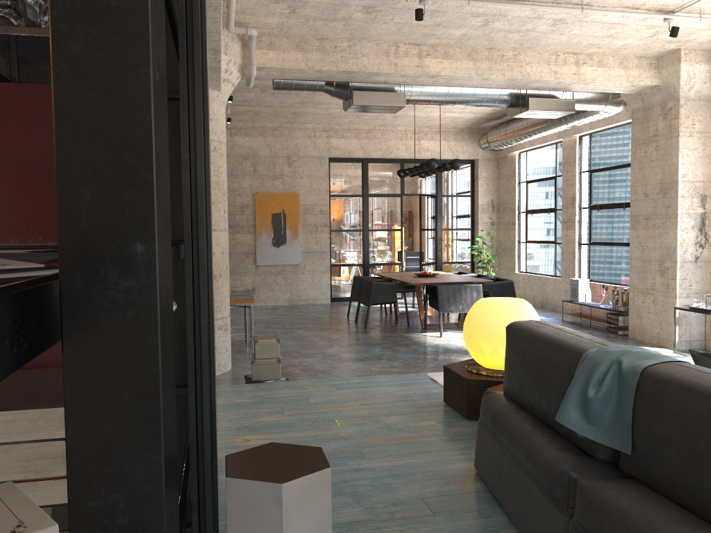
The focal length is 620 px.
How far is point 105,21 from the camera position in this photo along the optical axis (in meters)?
0.26

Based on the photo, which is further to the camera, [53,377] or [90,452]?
[53,377]

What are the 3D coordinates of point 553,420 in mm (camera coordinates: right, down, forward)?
(681, 529, 2116)

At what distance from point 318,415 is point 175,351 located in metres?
1.60

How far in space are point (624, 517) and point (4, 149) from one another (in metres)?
1.68

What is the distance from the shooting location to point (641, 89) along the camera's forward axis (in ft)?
26.1

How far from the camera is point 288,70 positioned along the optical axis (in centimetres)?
683

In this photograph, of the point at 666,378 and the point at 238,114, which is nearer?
the point at 666,378

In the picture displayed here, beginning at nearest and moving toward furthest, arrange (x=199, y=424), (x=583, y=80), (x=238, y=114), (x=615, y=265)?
(x=199, y=424) < (x=583, y=80) < (x=615, y=265) < (x=238, y=114)

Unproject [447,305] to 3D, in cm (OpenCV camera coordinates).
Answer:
(133, 57, 888)

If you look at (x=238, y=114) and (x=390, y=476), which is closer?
(x=390, y=476)

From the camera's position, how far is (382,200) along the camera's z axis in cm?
1356

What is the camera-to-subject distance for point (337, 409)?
12.2ft

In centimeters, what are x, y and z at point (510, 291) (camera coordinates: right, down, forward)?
(243, 39, 964)

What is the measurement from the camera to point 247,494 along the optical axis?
1.80m

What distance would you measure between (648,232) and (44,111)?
26.9 ft

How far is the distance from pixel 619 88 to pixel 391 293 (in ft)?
14.2

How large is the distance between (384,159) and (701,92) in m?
6.93

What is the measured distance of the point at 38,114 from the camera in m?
1.33

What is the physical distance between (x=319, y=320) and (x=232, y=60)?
17.1ft

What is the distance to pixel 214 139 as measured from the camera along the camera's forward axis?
6523 mm

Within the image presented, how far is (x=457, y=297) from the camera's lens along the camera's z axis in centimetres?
893

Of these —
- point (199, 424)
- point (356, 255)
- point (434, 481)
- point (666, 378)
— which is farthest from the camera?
point (356, 255)
